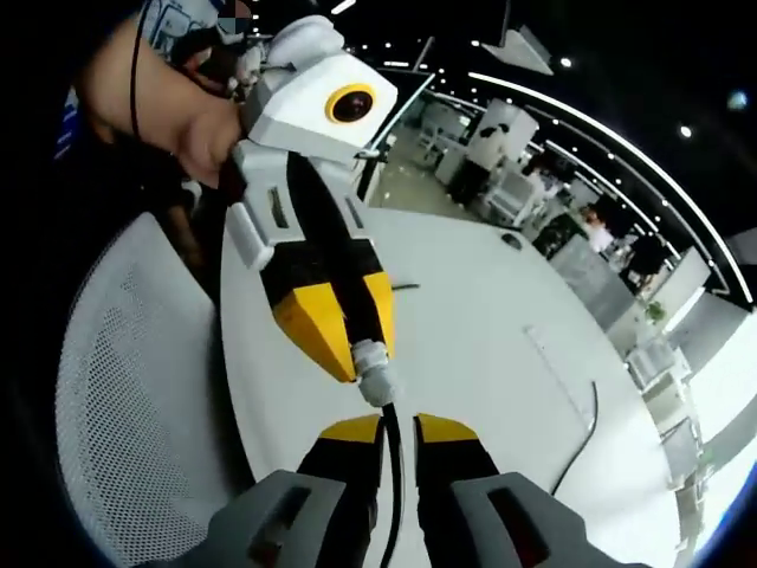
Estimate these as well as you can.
### The gland length?
[1] 0.017 m
[2] 0.033 m
[3] 0.009 m
[4] 0.004 m
2

